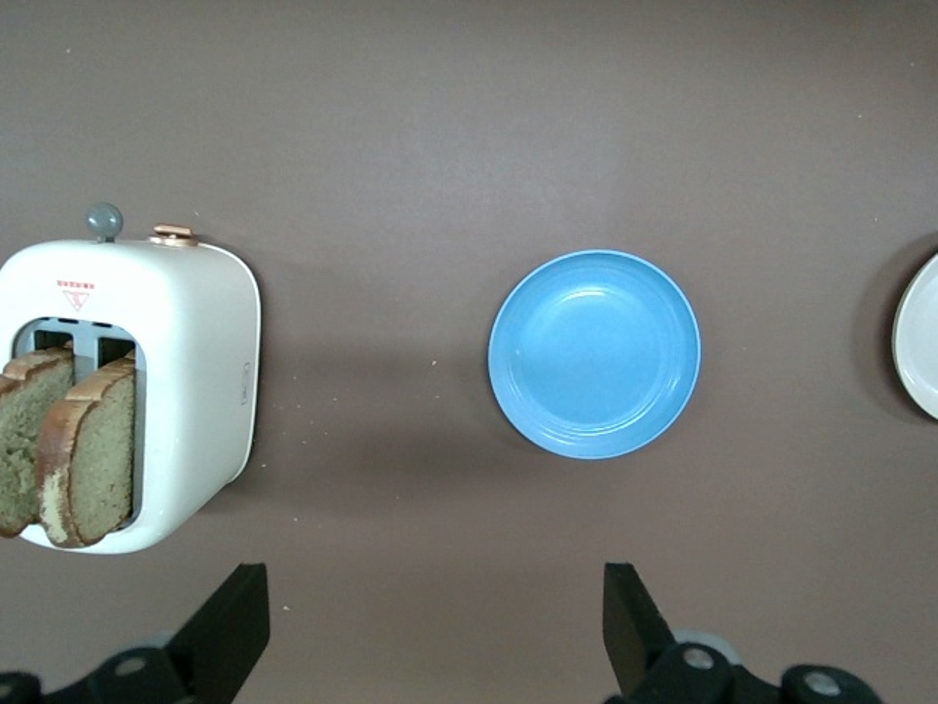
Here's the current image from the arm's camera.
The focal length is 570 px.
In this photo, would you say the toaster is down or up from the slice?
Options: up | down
up
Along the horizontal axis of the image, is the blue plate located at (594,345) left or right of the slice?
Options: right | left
right
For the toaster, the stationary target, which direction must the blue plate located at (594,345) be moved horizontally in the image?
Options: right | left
left
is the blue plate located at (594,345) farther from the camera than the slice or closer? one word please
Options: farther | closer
farther
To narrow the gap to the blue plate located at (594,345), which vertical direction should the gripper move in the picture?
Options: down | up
up
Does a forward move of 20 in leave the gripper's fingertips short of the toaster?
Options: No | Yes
No
